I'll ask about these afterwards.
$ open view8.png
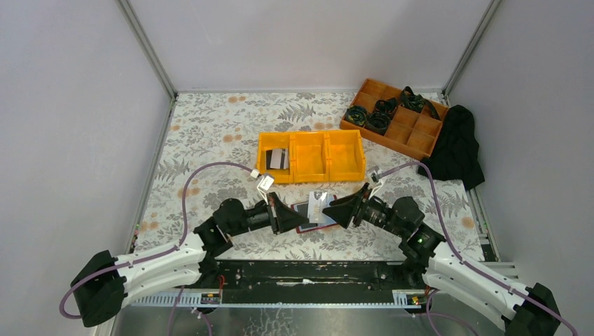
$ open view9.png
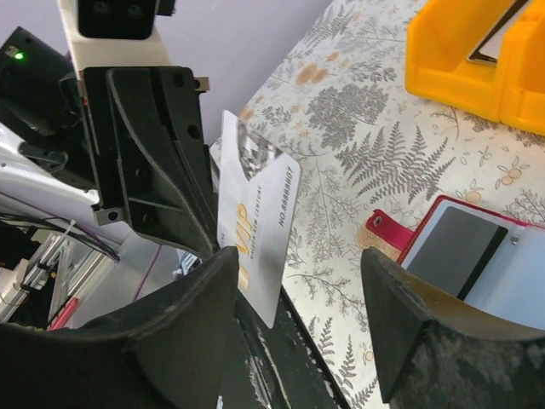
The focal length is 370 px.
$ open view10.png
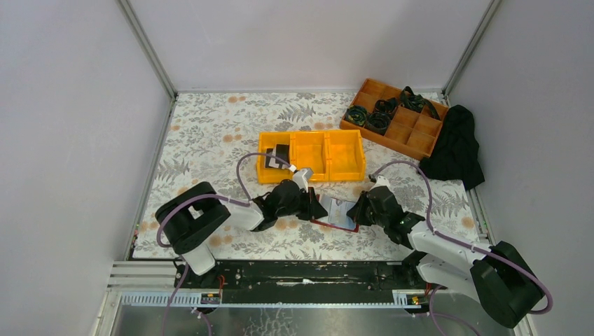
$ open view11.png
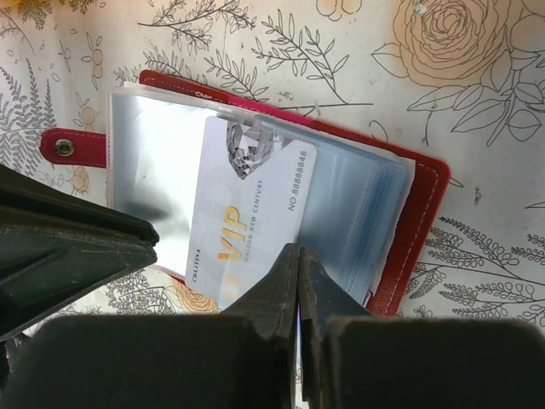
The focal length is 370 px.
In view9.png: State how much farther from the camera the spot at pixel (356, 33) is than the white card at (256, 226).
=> 41.6 cm.
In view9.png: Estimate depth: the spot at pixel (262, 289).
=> 16.7 cm.
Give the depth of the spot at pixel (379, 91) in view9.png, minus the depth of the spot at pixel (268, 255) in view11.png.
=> 30.3 cm.
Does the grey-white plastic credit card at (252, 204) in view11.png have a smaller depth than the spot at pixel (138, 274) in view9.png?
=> Yes.
